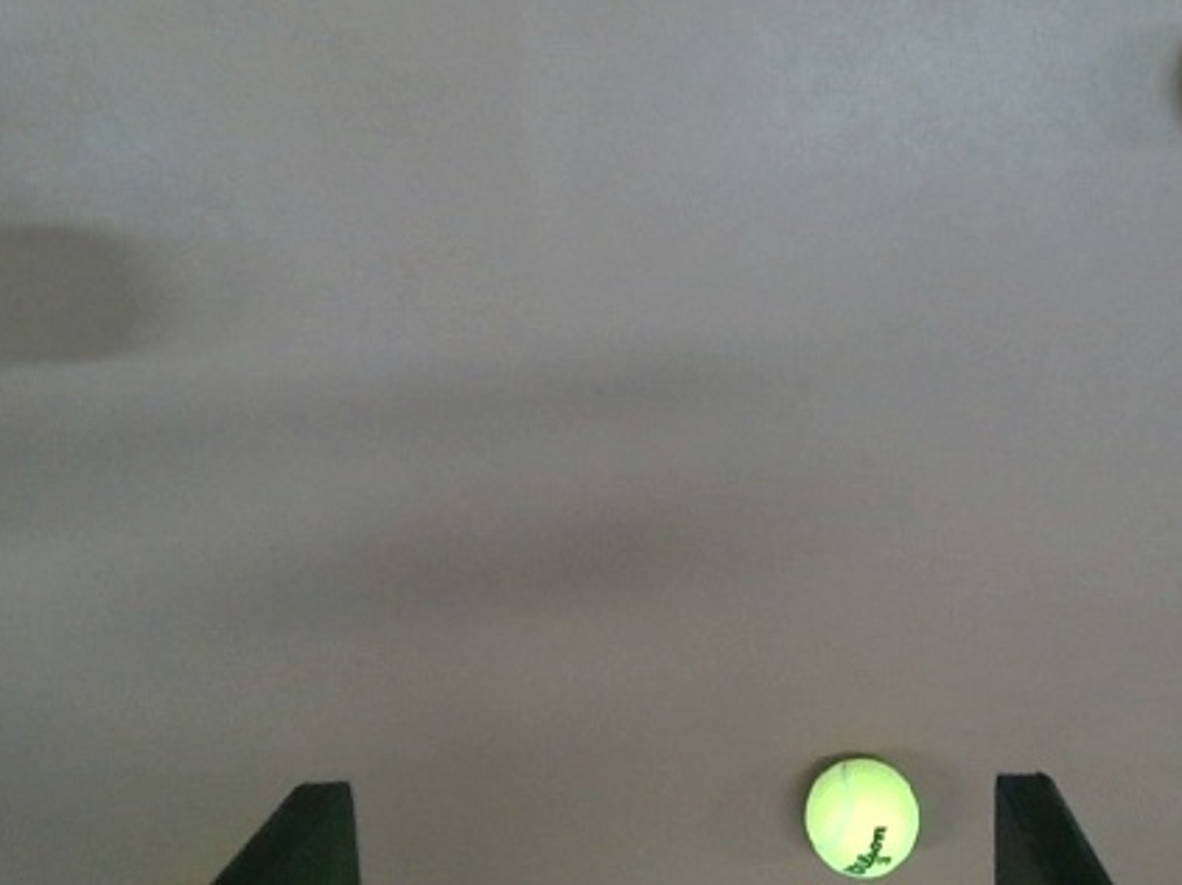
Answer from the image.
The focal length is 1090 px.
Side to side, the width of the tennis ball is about seven centimetres.
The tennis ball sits sixty-four centimetres from the camera.
